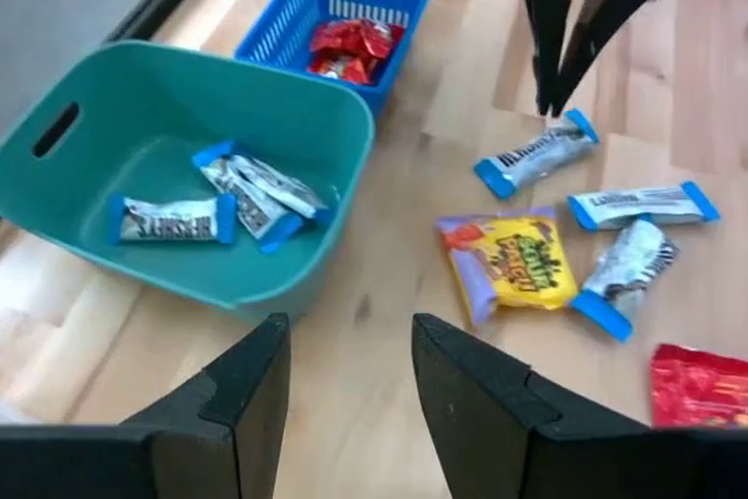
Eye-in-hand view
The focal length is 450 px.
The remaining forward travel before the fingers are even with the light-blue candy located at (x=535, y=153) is 9 inches.
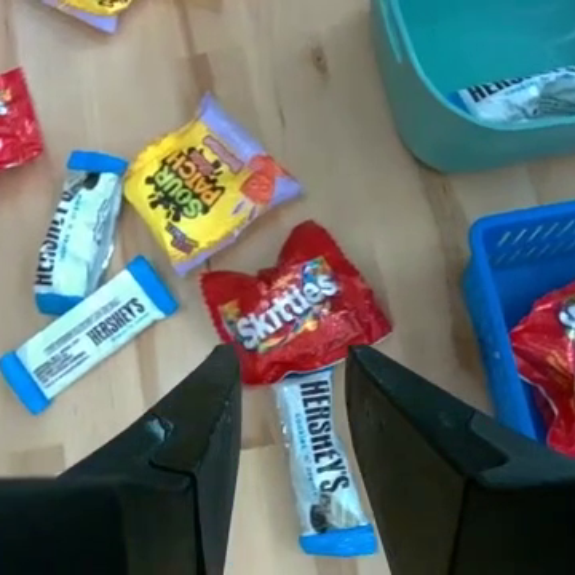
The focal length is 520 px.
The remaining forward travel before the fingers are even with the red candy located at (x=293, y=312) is 5 inches.
